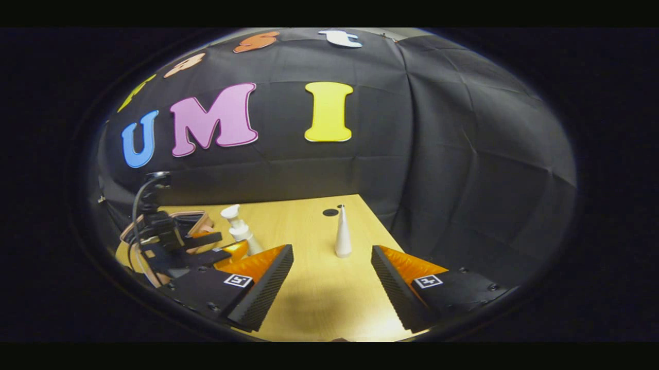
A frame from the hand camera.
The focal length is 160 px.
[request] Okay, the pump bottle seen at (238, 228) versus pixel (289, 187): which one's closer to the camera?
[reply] The pump bottle seen at (238, 228).
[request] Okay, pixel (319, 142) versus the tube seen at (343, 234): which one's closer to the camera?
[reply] The tube seen at (343, 234).
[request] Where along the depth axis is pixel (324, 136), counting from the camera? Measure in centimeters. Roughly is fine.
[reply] 48 cm.
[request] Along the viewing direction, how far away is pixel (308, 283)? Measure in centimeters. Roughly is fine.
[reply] 26 cm.
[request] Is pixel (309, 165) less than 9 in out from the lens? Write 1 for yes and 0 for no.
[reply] 0
